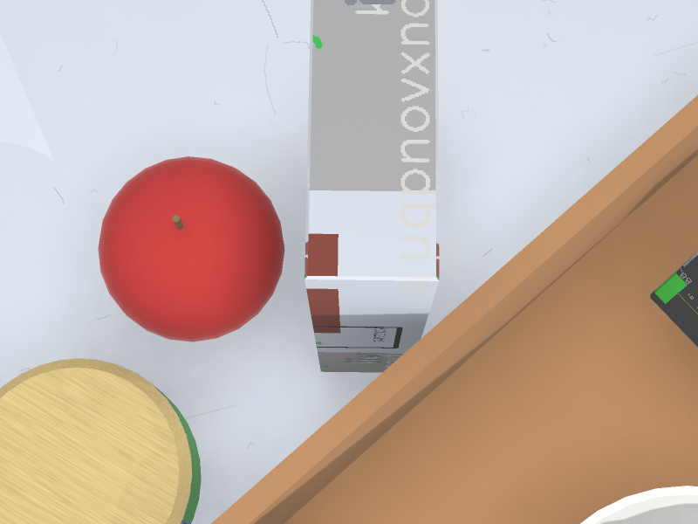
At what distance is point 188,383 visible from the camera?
0.463m

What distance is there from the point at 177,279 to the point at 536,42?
19.0cm

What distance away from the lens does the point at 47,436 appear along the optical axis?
0.423 metres

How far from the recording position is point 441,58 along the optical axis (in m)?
0.495

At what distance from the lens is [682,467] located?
0.451m

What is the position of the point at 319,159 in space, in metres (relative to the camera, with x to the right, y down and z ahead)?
(-0.008, -0.027, 0.314)

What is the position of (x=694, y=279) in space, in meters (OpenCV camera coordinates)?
(0.123, 0.006, 0.420)

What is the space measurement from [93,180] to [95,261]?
0.034 meters

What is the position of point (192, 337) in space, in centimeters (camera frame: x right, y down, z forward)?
(-5.7, 2.8, 43.1)

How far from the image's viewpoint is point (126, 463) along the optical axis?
0.421 metres

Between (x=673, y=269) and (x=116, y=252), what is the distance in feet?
0.715

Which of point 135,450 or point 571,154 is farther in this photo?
point 571,154

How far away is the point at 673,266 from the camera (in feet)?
1.543

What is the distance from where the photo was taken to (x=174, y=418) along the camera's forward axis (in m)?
0.427

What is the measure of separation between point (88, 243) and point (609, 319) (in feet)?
0.690

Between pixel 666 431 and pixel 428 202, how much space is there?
0.635 ft

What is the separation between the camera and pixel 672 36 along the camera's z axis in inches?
19.58

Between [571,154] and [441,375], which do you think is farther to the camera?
[571,154]

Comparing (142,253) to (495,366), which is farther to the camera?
(495,366)

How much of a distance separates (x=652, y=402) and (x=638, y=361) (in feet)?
0.055

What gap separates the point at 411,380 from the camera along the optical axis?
34.4cm
